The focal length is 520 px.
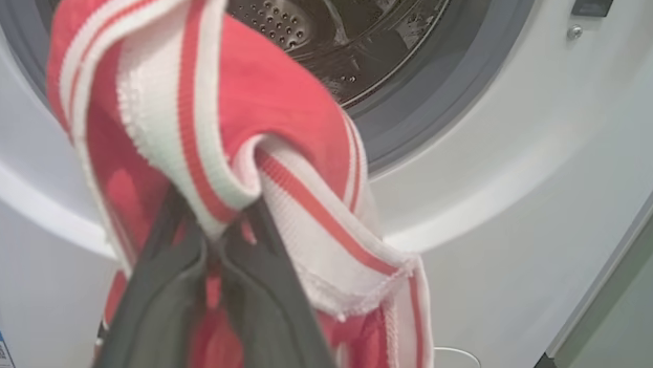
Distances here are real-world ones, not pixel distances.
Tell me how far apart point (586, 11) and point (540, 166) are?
0.378 feet

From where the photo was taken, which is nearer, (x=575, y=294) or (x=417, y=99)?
(x=417, y=99)

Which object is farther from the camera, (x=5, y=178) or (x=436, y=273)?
(x=436, y=273)

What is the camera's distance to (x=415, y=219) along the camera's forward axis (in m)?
0.447

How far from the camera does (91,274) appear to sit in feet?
1.393

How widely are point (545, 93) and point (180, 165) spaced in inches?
13.66

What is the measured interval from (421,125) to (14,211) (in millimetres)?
312

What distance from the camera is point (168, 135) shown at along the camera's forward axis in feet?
0.267

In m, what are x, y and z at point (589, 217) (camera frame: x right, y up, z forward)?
(0.197, -0.024, 0.441)

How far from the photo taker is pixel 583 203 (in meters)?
0.430

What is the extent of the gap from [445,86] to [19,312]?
0.416m

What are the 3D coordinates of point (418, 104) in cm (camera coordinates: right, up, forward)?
(6.4, 5.7, 38.0)

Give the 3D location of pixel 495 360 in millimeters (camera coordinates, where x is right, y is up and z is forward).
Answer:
(163, -173, 575)

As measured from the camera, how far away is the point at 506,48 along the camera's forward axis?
352 millimetres

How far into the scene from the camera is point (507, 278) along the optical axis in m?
0.483

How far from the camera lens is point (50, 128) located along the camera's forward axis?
34.4 cm

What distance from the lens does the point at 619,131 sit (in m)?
0.385

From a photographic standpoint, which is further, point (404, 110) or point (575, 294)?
point (575, 294)

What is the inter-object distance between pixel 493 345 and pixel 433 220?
0.181m

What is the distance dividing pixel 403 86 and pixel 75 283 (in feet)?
1.043

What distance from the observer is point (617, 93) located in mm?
366
